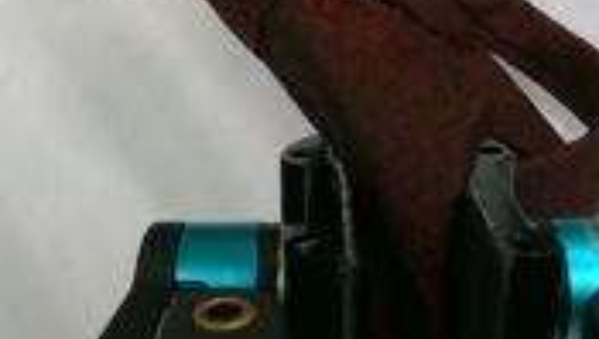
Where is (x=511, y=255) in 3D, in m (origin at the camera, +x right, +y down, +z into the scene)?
(0.022, 0.009, 0.077)

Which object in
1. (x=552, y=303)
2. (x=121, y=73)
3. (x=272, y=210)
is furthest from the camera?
(x=121, y=73)

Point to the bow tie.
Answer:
(361, 46)

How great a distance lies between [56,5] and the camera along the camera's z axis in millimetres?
219

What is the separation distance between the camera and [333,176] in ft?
0.314

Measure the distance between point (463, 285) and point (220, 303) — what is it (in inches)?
1.37

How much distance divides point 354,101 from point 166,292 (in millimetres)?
34

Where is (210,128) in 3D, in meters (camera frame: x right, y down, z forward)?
(-0.022, -0.010, 0.190)

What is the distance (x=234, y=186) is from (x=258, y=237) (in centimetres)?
9.6

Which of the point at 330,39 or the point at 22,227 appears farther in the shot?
the point at 22,227

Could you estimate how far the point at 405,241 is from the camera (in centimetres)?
9.4

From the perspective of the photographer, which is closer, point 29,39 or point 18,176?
point 18,176

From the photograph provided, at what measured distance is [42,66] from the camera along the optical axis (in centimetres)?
20.8

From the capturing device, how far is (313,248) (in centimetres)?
8.3

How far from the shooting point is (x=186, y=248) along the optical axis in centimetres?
8.5

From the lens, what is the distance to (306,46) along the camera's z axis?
0.319 ft

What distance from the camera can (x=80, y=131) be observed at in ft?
0.642
